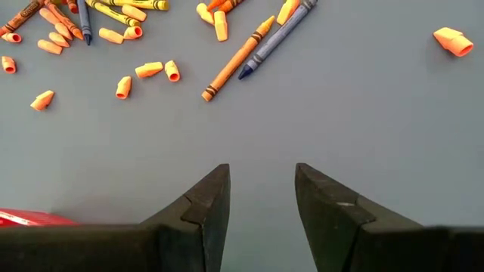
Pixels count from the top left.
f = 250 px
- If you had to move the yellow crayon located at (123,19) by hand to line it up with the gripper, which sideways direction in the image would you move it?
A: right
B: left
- A
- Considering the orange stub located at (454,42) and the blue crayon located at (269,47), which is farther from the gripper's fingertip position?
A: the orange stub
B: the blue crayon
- A
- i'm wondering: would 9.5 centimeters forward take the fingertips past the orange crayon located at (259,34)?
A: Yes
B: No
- B
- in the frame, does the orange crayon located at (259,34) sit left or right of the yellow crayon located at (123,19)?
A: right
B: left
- A
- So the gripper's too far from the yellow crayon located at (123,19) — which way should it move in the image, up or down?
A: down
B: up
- B
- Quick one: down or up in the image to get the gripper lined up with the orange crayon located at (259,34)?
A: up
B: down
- A
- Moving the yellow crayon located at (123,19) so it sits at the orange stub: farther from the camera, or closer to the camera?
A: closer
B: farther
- A
